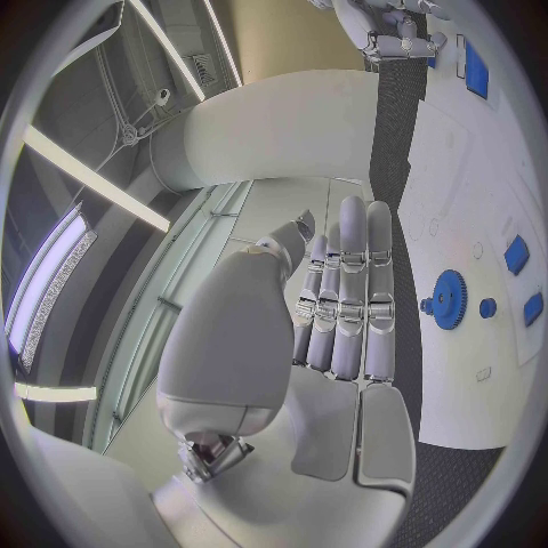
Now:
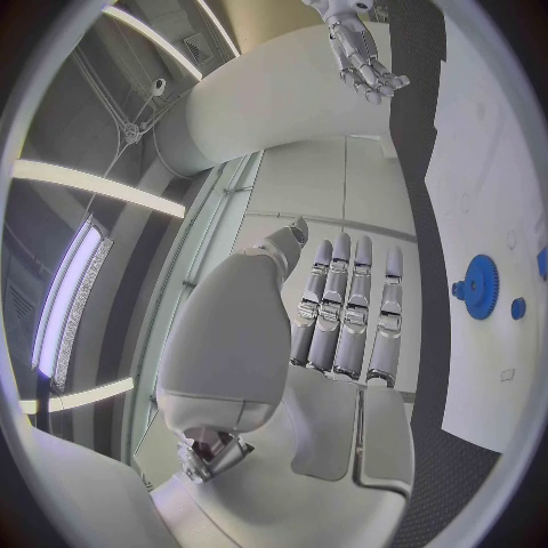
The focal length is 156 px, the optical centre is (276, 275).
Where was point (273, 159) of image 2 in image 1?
[261, 190]
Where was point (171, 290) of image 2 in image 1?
[145, 303]
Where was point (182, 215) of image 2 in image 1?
[165, 229]
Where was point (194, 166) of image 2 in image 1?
[185, 183]
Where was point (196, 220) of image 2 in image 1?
[179, 237]
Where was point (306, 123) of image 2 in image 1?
[295, 160]
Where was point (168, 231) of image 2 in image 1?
[149, 242]
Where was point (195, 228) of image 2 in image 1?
[177, 245]
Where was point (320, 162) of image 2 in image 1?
[304, 199]
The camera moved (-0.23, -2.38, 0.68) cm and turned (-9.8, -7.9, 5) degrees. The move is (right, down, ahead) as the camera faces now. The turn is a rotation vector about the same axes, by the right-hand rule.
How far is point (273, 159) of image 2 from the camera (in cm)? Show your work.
In image 1: (261, 190)
Lens distortion: too large to triangulate
Depth by eye: about 159.5 cm
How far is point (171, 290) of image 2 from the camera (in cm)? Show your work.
In image 1: (145, 303)
Lens distortion: too large to triangulate
Depth by eye: about 152.3 cm
